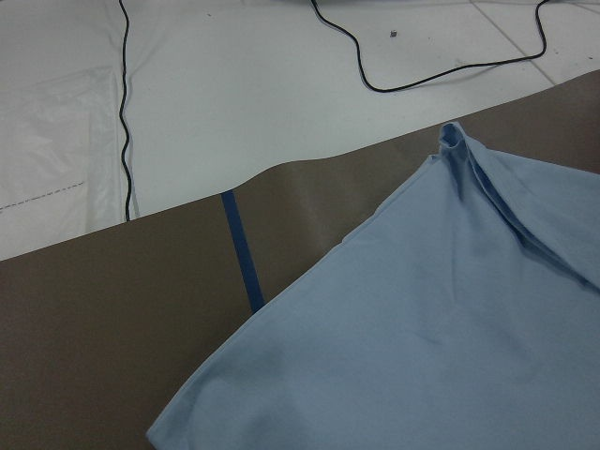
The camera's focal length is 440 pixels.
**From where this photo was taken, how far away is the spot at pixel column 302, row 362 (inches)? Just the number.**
10.9

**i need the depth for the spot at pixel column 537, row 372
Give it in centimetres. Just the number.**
25.9

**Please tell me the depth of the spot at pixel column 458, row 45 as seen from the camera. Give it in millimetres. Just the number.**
589

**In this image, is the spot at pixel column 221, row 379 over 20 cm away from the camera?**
yes

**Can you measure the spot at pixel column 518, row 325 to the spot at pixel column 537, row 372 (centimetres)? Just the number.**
2.9

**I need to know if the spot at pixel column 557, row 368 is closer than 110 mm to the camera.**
no

